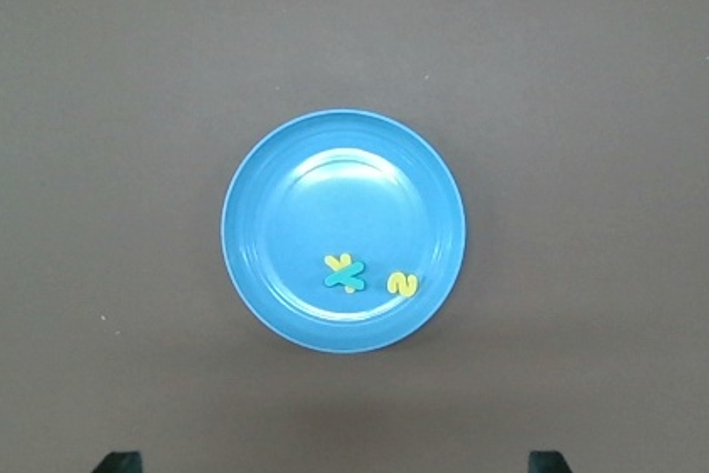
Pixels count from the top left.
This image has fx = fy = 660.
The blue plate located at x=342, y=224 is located 39 cm from the end effector's fingertips.
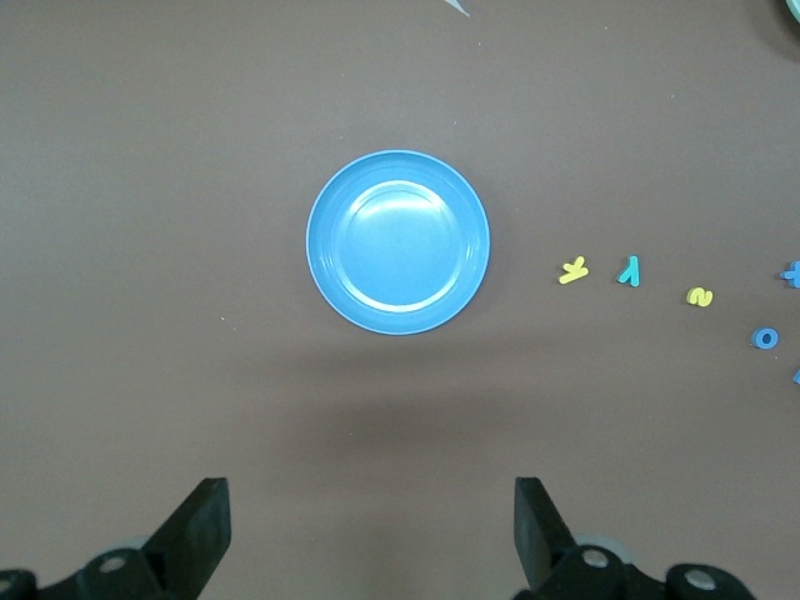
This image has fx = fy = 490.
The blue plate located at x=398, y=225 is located 40 cm from the end effector's fingertips.
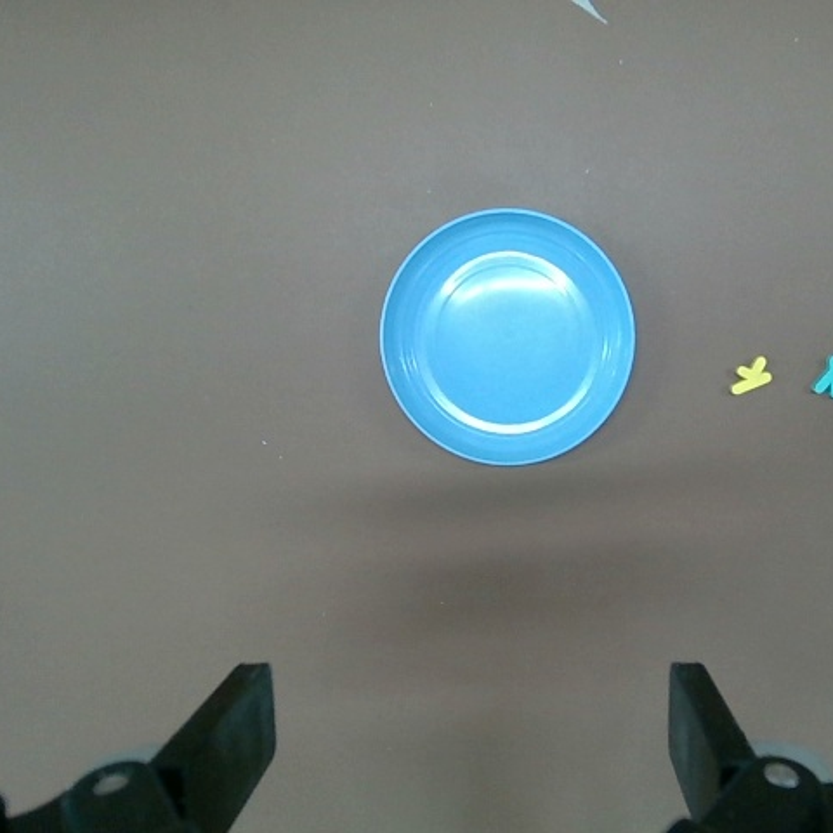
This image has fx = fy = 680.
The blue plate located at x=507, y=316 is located 40 cm from the end effector's fingertips.
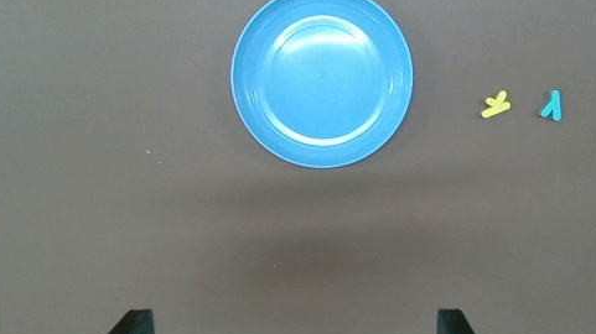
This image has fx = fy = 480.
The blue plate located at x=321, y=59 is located 40 cm from the end effector's fingertips.
